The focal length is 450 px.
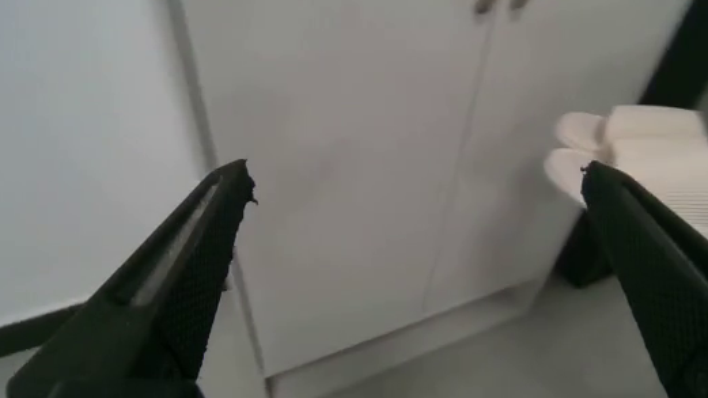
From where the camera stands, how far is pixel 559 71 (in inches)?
15.94

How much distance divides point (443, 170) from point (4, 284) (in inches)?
21.62

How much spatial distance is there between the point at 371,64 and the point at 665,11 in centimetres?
33.9

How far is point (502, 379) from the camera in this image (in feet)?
2.491

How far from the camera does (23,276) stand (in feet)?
1.871

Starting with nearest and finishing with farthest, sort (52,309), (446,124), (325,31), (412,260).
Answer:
(325,31), (446,124), (412,260), (52,309)

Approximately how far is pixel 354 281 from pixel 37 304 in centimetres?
44.3

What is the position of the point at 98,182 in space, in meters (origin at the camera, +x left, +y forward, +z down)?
(0.301, 0.540, -0.019)

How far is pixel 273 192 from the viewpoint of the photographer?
330mm

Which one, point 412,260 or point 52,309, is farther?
point 52,309

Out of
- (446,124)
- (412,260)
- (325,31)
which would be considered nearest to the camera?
(325,31)

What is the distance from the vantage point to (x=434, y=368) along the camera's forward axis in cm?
76.2

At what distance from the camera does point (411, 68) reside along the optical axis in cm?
32.1

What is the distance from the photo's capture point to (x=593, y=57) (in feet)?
1.371

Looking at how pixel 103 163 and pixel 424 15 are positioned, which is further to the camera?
pixel 103 163

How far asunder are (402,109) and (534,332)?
2.176 ft

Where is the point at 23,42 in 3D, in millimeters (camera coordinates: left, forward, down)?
(311, 432, -148)

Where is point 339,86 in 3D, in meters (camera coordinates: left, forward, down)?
(0.010, 0.302, -0.077)

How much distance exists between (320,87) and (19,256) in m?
0.478

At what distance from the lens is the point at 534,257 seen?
25.10 inches

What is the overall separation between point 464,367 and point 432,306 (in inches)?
10.52

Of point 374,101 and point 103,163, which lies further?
point 103,163

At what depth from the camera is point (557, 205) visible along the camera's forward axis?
57.1 cm
